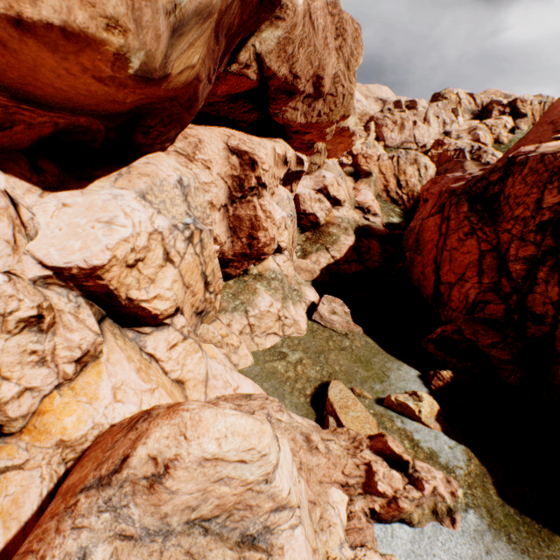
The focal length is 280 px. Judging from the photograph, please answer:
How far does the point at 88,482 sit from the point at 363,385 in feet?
40.7

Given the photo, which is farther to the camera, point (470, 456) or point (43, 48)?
point (470, 456)

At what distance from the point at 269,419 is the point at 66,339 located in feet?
20.9

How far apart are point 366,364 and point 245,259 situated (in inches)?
366

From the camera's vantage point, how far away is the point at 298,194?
28547 mm

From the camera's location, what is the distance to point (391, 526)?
30.6ft

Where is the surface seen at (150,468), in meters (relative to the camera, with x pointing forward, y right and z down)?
(5.02, -2.33, 3.38)

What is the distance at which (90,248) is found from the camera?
6.98 metres

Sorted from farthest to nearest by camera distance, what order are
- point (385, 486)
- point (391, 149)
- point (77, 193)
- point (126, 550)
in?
point (391, 149), point (385, 486), point (77, 193), point (126, 550)

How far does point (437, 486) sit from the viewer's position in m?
9.42

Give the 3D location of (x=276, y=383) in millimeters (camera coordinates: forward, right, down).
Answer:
(14320, -201, 5303)

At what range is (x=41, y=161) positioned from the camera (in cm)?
826

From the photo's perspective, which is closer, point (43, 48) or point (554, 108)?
point (43, 48)

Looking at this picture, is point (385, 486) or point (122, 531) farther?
point (385, 486)

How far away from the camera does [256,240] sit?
52.3 feet

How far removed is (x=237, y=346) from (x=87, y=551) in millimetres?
10845

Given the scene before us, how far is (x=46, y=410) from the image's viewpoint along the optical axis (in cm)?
662

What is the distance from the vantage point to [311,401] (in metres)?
13.5

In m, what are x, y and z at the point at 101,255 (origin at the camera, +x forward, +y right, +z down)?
(6.97, -4.46, -0.62)

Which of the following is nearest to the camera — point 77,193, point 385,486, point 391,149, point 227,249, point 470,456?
point 77,193

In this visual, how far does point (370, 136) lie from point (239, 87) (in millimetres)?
43757

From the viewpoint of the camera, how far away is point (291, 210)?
20.7 m

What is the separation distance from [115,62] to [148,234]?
416 cm
